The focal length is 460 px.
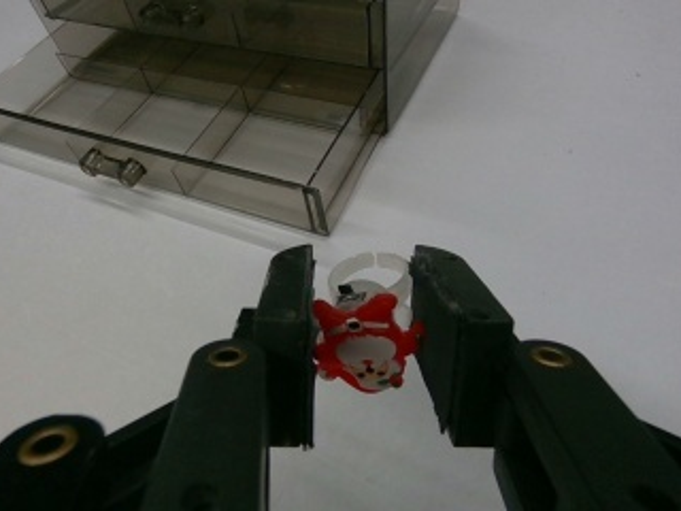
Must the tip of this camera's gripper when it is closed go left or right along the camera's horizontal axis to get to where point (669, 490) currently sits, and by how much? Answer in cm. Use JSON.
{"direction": "right", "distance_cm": 2.7}

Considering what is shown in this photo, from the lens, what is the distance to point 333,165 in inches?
7.88

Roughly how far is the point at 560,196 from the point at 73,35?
30.8 cm

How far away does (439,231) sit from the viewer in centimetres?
20.3

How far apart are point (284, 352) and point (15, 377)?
0.165 metres

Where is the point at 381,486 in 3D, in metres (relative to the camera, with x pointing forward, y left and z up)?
(0.145, -0.013, -0.072)

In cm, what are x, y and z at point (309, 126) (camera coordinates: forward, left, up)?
(25.0, 1.7, 7.0)

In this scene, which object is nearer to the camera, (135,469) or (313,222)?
(135,469)

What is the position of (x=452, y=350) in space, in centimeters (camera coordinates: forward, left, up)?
(7.2, -1.7, -1.5)

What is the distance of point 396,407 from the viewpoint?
0.159 meters

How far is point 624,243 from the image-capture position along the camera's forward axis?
19.0 cm

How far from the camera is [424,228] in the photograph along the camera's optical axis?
0.670 ft

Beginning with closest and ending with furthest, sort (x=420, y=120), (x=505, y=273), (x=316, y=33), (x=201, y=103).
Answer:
(x=505, y=273) → (x=316, y=33) → (x=420, y=120) → (x=201, y=103)

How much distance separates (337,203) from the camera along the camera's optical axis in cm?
20.7

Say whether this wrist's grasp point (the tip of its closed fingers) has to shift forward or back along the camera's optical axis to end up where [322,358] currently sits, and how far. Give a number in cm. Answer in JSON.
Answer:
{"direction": "back", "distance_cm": 2.8}

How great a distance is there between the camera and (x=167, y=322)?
0.613 feet

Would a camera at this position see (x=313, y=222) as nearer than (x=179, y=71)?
Yes

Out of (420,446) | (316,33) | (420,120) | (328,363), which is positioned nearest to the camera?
(328,363)

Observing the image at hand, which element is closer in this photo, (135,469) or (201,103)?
(135,469)

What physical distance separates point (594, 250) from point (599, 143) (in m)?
0.067

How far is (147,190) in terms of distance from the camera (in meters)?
0.235

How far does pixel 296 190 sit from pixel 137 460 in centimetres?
13.3

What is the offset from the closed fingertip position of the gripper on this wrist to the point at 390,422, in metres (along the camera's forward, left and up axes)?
(0.044, -0.012, -0.050)

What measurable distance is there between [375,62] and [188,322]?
0.140 m

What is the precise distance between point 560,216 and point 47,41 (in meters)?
0.310

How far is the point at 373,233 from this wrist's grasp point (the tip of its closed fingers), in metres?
0.094

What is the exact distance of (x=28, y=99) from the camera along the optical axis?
0.919 ft
